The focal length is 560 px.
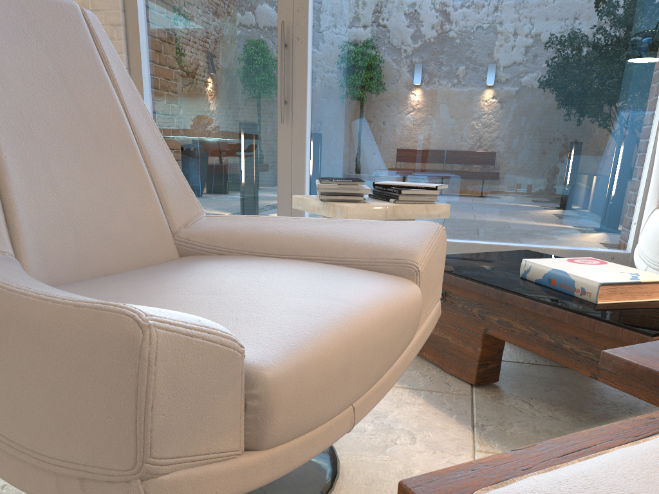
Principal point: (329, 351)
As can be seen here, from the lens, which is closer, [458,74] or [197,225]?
[197,225]

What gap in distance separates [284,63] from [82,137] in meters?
2.14

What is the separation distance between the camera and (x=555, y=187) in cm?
306

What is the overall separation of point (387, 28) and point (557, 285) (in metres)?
2.14

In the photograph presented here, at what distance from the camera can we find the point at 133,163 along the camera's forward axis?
1.35m

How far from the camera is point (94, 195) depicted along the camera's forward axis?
4.14 feet

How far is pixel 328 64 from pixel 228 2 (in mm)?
658

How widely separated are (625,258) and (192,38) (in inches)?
108

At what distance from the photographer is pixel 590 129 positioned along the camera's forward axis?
9.63ft

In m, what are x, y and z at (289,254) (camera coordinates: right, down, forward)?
(-0.10, -0.24, 1.38)

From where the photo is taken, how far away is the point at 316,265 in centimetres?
130

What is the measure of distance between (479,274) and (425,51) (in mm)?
1856

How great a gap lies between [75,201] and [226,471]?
81 cm

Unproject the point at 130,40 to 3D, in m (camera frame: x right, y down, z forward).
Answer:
(-1.16, -1.81, 3.25)

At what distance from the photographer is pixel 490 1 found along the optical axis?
2.85 metres

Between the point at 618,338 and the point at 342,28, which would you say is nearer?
the point at 618,338

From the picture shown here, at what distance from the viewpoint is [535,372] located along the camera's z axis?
1909 millimetres

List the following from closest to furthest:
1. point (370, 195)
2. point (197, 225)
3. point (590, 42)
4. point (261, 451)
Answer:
1. point (261, 451)
2. point (197, 225)
3. point (370, 195)
4. point (590, 42)

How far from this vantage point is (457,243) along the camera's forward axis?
126 inches

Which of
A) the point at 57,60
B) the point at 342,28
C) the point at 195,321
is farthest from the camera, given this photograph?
the point at 342,28

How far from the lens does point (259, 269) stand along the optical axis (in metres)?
1.23

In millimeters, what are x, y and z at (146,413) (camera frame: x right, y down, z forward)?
(-193, 65, 591)

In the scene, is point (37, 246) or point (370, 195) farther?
point (370, 195)
